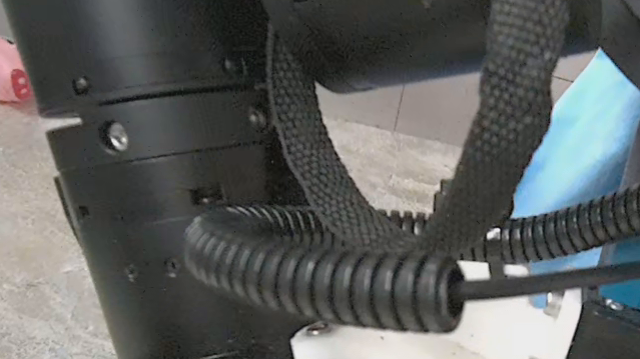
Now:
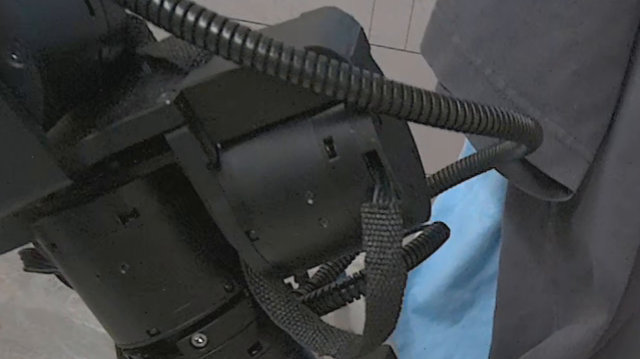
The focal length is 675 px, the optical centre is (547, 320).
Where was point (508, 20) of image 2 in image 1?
out of view
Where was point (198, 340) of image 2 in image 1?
moved
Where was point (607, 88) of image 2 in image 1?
out of view
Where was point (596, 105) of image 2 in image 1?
out of view
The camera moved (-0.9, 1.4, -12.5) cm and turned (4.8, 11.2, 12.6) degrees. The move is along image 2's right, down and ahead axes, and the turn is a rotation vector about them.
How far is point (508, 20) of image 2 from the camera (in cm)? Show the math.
Match in image 1: out of view, so can't triangulate
Depth by eye: about 30.5 cm
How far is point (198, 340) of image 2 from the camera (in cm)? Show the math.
Match in image 1: it moved, so can't triangulate
Depth by eye: about 22.0 cm
